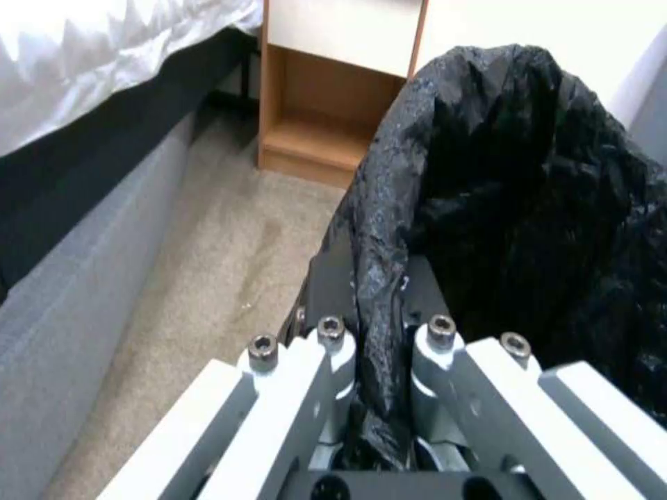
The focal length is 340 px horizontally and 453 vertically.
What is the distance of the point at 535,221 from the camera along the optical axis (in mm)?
198

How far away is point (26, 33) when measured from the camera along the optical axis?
25.6 cm

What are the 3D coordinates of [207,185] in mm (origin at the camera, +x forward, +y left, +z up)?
(920, 340, 131)

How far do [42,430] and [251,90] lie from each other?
105.1 centimetres

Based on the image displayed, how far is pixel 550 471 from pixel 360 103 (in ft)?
4.022

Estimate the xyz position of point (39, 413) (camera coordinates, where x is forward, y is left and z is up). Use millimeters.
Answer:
(381, 331, -138)

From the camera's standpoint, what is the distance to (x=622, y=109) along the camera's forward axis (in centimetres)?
115.9

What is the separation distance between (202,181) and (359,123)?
0.576 m

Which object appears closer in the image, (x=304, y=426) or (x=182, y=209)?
(x=304, y=426)

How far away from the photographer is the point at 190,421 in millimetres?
70

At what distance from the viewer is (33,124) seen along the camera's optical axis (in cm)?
31.0

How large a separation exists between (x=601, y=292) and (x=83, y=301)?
1.751 ft

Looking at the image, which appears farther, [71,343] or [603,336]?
[71,343]

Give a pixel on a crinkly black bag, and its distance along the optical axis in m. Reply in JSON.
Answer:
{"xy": [529, 194], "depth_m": 0.193}

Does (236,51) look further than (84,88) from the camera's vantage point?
Yes

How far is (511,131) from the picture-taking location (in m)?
0.165

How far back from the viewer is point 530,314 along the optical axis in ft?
0.720

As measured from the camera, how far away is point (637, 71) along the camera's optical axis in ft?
3.638
